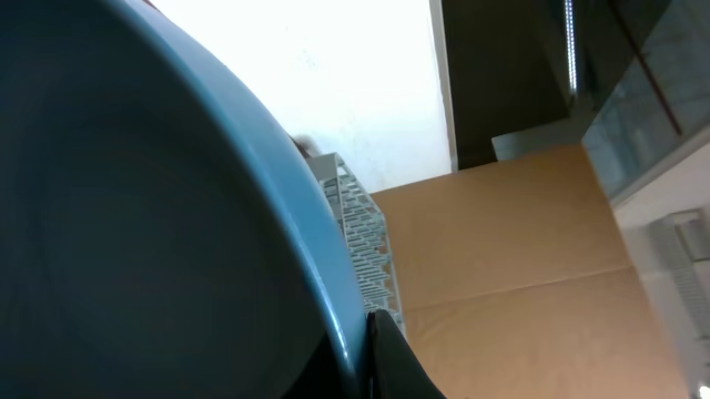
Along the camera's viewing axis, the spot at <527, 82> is 88.7 cm out.
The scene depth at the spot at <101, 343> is 14.5 cm.
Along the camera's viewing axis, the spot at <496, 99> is 91.2 cm out.
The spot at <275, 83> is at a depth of 67.0 cm.
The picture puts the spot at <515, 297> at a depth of 111.2 cm.
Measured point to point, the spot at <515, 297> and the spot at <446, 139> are 53.8 cm apart.
